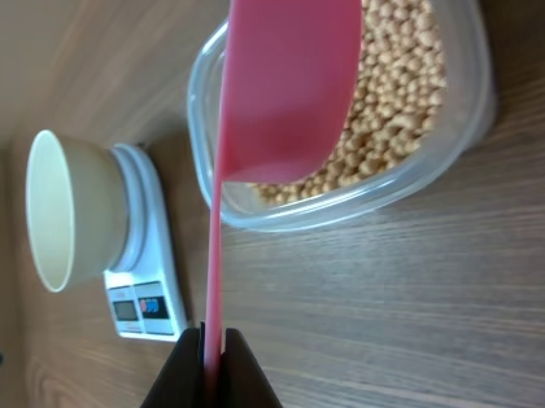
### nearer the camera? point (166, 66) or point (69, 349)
point (166, 66)

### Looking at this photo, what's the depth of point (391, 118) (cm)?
20.4

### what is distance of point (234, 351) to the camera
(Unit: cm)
7.9

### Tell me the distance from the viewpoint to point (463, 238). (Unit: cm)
22.2

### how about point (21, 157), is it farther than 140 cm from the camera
nope

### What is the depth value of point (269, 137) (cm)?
11.5

